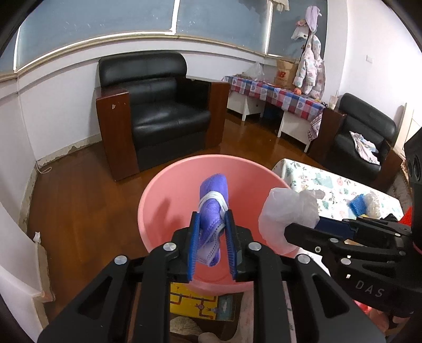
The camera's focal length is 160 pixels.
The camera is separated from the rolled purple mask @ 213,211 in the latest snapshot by 0.4 feet.
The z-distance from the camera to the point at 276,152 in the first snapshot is 4.7 feet.
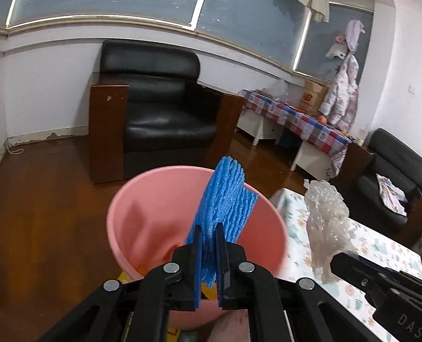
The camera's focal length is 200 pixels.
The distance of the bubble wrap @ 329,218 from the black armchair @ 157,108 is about 4.0 feet.
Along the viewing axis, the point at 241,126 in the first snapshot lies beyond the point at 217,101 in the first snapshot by 2.5 feet.
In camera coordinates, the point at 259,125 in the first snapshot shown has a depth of 6.2 feet.
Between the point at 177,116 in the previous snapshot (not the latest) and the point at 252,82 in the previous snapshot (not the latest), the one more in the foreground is the point at 177,116 in the previous snapshot (not the latest).
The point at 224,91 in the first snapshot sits 3.4 feet from the camera.
